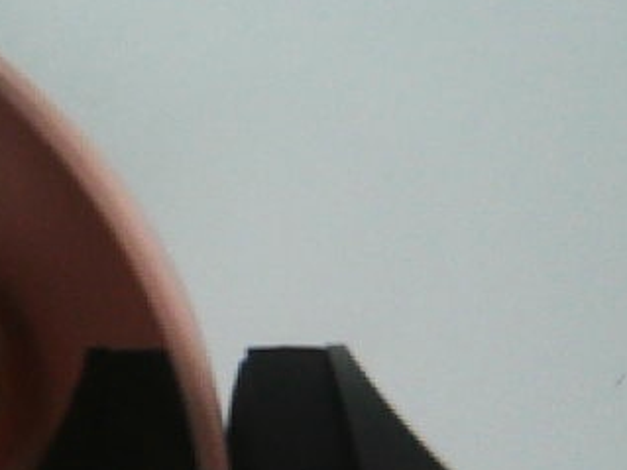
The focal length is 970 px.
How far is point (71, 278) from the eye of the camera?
0.500 feet

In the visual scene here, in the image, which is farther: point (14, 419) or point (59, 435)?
point (14, 419)

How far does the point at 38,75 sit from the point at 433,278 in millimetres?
172

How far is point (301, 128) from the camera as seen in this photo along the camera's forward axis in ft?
1.259

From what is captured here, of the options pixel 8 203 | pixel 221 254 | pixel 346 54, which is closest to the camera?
pixel 8 203

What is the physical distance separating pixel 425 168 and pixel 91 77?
0.140 m

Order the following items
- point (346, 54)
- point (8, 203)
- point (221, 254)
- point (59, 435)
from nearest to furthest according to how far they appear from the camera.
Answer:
point (59, 435), point (8, 203), point (221, 254), point (346, 54)

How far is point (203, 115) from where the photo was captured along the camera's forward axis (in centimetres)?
36.9

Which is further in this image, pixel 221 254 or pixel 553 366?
pixel 553 366

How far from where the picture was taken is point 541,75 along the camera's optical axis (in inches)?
17.01

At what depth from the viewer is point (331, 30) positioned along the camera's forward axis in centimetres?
39.8

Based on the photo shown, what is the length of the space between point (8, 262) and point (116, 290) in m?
0.020

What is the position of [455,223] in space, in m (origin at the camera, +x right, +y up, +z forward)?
(0.056, 0.005, 0.401)

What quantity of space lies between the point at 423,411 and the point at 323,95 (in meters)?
0.128

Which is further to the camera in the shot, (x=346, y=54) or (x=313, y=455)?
(x=346, y=54)

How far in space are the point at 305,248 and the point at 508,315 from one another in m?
0.088

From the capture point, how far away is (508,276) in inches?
15.93

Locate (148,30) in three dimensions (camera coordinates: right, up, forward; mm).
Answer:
(-64, 79, 367)

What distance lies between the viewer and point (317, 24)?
15.60 inches

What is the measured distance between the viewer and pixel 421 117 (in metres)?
0.405

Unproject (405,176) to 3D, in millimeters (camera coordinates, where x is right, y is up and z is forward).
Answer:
(37, 24, 397)

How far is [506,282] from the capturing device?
15.89 inches
